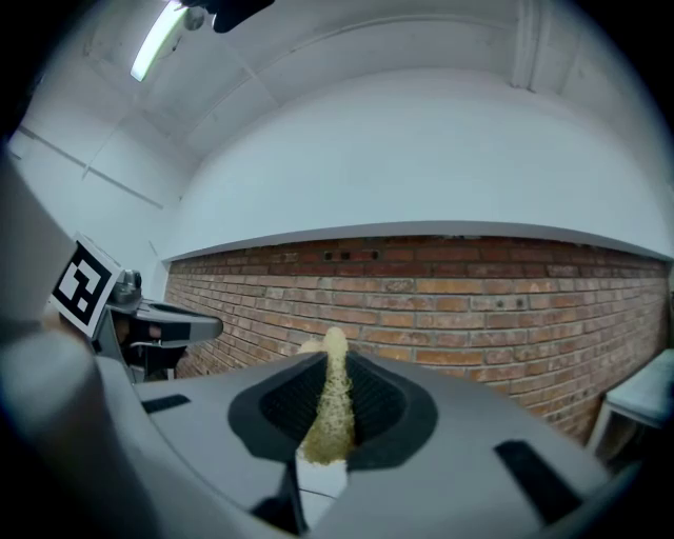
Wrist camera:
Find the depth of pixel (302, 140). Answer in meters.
0.734m or so.

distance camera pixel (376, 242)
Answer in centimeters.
About 59.6cm from the camera.

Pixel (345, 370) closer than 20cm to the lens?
Yep

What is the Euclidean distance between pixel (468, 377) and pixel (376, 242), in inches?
22.5in or so.

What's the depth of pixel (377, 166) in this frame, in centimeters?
It's roughly 51.5cm from the lens.

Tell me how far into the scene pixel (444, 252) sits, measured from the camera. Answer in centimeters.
Around 49.6cm.

